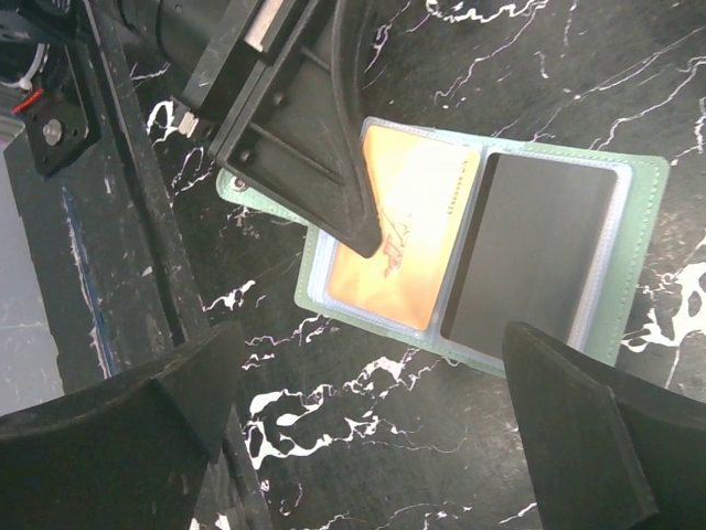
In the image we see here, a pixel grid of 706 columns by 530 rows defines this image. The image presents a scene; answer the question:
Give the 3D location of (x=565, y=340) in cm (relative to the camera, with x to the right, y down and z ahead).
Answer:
(8.9, 3.2, 19.6)

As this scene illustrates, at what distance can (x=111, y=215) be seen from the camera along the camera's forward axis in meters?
0.354

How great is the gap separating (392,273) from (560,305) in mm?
76

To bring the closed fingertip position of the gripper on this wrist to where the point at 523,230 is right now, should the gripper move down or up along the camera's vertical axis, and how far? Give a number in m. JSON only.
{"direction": "up", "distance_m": 0.034}

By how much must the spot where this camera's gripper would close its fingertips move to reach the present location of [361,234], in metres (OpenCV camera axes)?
(0.004, -0.033, 0.075)

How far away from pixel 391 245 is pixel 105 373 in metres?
0.242

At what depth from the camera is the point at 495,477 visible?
0.696 feet

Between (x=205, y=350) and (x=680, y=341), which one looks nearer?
(x=205, y=350)

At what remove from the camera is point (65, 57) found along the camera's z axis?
0.373 metres

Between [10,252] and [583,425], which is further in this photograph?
[10,252]

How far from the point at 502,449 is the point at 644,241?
10.9 centimetres

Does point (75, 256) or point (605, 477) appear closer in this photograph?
point (605, 477)

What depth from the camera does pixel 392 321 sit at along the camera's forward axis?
0.751 ft

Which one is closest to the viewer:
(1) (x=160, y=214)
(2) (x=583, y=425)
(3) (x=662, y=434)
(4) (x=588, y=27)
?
(3) (x=662, y=434)

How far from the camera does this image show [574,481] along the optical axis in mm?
94

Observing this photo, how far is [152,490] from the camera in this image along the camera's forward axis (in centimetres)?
9.2

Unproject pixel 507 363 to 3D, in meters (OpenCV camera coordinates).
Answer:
(0.047, 0.030, 0.141)

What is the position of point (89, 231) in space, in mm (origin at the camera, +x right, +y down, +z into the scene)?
(-195, -25, 364)

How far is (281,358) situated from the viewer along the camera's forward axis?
0.894 feet

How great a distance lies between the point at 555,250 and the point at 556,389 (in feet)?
0.360

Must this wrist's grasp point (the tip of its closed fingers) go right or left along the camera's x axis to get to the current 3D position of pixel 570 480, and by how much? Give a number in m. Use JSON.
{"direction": "right", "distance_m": 0.045}

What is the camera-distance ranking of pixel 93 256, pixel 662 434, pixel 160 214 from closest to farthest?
pixel 662 434
pixel 160 214
pixel 93 256

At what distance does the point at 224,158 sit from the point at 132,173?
16.5cm

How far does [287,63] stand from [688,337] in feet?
0.642

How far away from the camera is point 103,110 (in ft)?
1.183

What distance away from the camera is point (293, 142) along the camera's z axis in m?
0.220

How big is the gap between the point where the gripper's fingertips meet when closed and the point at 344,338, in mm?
106
